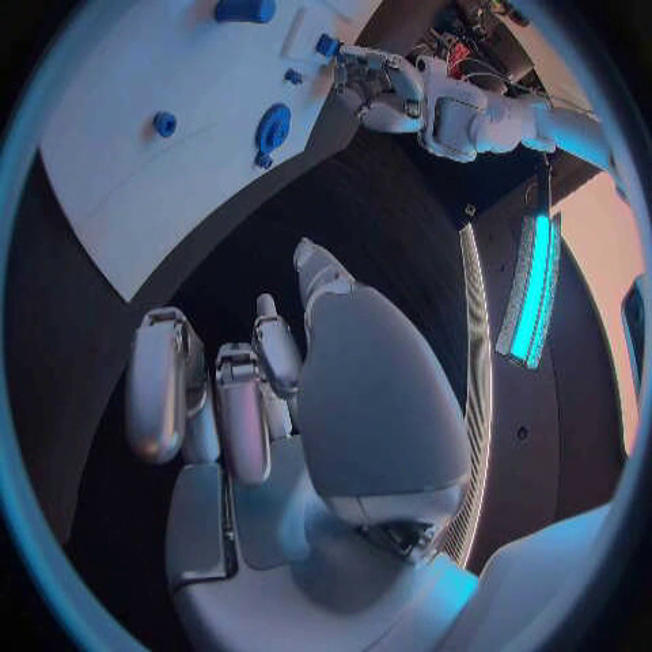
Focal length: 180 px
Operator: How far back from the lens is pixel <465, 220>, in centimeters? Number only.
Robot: 243.4
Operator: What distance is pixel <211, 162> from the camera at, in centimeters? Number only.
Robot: 15.1
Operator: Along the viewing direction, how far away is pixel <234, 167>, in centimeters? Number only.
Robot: 19.4
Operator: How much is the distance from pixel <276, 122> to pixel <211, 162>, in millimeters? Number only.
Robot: 95
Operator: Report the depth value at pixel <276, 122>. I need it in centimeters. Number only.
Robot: 17.9
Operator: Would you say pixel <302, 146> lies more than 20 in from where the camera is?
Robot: No
